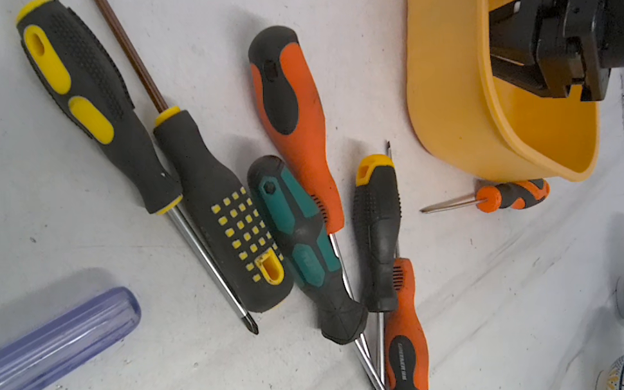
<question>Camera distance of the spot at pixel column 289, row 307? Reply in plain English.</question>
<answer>Somewhere near 23.0 cm.</answer>
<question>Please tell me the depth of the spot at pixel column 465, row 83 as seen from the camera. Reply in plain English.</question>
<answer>The camera is 28.2 cm from the spot at pixel column 465, row 83.</answer>
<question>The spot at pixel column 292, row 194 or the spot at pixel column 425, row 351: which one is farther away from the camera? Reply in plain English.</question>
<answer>That's the spot at pixel column 425, row 351.</answer>
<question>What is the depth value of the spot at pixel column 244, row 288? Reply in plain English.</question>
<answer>The depth is 18.8 cm.</answer>
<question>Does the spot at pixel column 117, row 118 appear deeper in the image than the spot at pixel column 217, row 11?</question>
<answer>no</answer>
